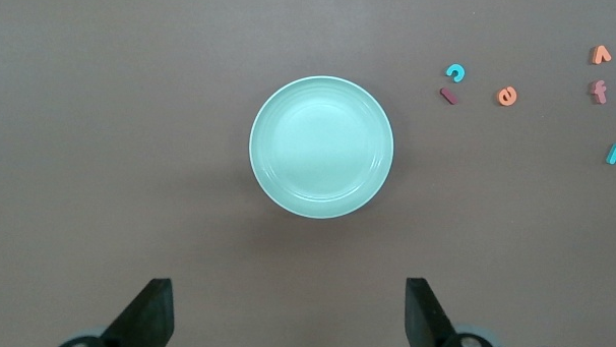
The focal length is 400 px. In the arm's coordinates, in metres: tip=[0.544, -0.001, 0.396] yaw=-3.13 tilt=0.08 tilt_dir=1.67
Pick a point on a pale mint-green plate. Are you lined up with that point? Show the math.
Pale mint-green plate: pixel (322, 137)
Spot straight below the gripper: (305, 134)
Gap right in the picture: about 0.023 m
Gap up in the picture: about -0.005 m
Picture right, in the arm's axes = (cos(yaw), sin(yaw)) = (cos(-3.13), sin(-3.13)) = (-1.000, -0.012)
Picture up, in the arm's axes = (-sin(yaw), cos(yaw)) = (0.012, -1.000)
Move = gap right * picture right + gap up * picture up = 0.023 * (-1.000, -0.012) + (-0.005) * (0.012, -1.000) = (-0.023, 0.005) m
New position = tip + move = (0.544, -0.001) + (-0.023, 0.005) = (0.521, 0.004) m
Distance to move = sqrt((-0.023)^2 + 0.005^2) = 0.024 m
Lined up (within 0.02 m)? 0.024 >= 0.02, so no
